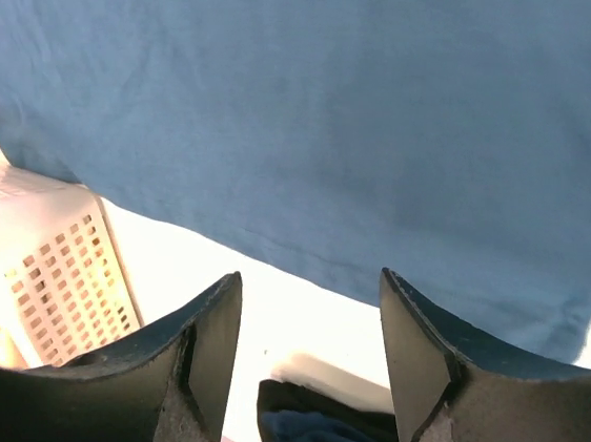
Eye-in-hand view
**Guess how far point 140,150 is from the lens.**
284 mm.

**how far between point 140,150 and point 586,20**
253 mm.

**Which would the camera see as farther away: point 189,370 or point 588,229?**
Point 588,229.

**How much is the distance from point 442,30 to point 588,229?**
96 mm.

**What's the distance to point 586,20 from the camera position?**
130 mm.

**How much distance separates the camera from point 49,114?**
323 mm.

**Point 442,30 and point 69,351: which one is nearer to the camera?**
Point 442,30.

